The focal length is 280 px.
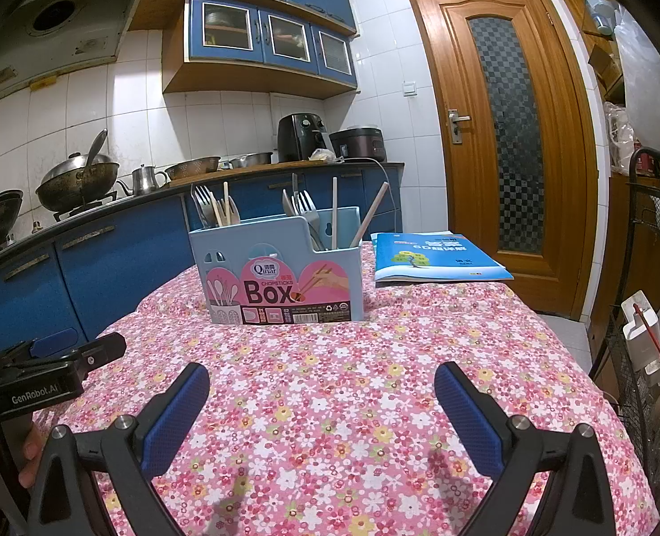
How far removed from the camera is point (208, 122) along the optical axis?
1.119m

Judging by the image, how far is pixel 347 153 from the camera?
140.6 centimetres

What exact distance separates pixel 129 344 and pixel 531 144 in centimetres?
156.8

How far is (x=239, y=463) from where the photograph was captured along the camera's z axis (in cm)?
12.4

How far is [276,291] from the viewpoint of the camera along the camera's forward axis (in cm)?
27.6

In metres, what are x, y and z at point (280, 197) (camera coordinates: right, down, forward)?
(-0.168, -0.245, 0.912)

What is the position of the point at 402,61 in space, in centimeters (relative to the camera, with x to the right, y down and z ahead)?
(43.4, -122.6, 123.5)

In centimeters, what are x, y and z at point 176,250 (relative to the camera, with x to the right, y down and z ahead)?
(-41.5, -5.2, 65.9)

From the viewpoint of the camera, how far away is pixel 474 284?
313 millimetres

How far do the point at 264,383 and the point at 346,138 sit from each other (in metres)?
1.438

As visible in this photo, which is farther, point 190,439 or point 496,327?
point 496,327

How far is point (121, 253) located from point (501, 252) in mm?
1558

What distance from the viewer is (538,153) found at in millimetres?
950

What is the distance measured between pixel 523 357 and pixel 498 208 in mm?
1263

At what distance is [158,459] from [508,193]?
4.838ft

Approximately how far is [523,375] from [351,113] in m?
1.794

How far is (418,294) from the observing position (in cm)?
32.1

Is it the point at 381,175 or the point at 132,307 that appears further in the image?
the point at 381,175

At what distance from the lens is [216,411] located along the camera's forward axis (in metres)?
0.167

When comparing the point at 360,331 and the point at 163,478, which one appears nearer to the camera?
the point at 163,478

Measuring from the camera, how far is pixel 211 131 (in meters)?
1.140

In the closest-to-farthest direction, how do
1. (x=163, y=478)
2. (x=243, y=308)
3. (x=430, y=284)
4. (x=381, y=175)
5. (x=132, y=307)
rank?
1. (x=163, y=478)
2. (x=243, y=308)
3. (x=430, y=284)
4. (x=132, y=307)
5. (x=381, y=175)

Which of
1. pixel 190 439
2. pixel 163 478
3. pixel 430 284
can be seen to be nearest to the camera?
pixel 163 478
